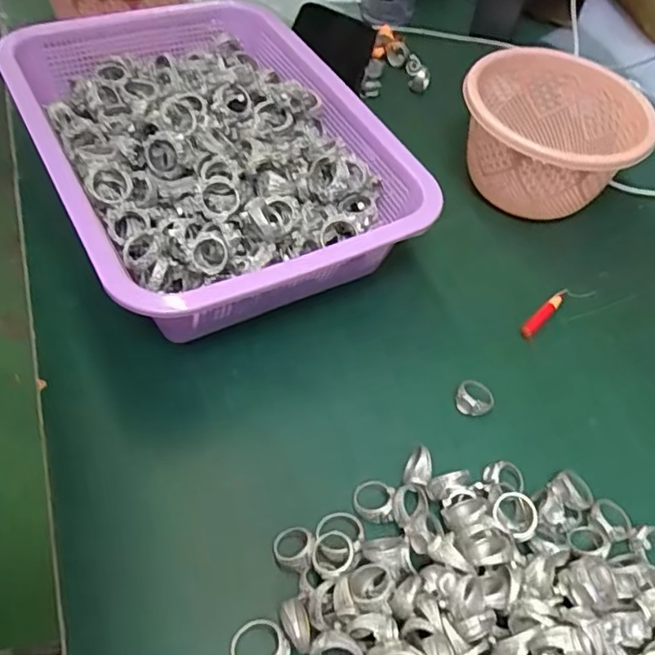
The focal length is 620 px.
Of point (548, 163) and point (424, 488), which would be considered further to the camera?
point (548, 163)

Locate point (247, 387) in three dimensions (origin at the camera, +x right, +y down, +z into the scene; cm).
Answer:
(-5.0, 3.8, 39.0)

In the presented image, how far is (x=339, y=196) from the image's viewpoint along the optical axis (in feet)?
1.380

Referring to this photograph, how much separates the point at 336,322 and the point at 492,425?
0.408 ft

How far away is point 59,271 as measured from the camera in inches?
16.54

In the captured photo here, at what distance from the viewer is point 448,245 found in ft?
1.618

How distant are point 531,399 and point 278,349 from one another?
0.571 ft

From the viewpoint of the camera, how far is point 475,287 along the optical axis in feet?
1.537

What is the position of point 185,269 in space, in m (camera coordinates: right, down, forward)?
(-0.089, -0.036, 0.389)

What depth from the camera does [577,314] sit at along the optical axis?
46.2 centimetres

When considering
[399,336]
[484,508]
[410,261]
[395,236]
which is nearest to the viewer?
[484,508]

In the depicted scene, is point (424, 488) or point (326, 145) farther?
point (326, 145)

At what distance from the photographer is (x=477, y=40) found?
709 mm

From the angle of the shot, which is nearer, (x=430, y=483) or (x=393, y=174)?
(x=430, y=483)

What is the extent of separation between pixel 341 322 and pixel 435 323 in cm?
6.9

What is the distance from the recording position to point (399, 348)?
1.382ft

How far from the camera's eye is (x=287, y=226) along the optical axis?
1.276ft

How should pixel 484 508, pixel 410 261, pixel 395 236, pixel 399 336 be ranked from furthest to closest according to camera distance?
pixel 410 261, pixel 399 336, pixel 395 236, pixel 484 508

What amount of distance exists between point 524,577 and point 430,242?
0.267m

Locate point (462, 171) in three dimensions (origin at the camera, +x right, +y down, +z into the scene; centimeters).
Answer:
(11.9, -13.7, 53.9)

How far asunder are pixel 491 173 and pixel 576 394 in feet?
0.622

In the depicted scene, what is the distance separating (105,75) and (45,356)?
0.222 metres

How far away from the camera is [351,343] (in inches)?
16.40
